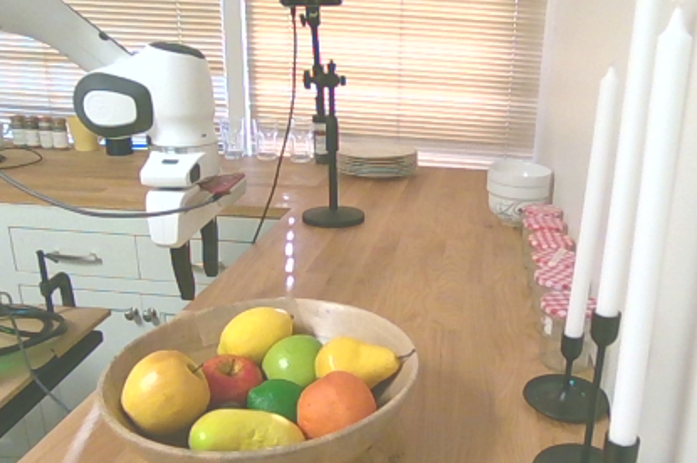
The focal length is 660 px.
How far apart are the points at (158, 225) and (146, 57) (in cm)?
21.7
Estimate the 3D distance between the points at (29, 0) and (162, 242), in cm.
36.7
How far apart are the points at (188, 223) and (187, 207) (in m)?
0.023
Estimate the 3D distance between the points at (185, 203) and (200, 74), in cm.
17.3
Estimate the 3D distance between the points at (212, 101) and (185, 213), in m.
0.157
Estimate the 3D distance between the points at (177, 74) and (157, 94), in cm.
3.9
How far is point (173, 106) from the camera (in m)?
0.860
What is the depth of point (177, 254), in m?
0.913
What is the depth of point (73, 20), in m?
0.927
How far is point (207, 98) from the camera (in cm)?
88.3
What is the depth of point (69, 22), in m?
0.925
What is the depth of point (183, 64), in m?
0.851
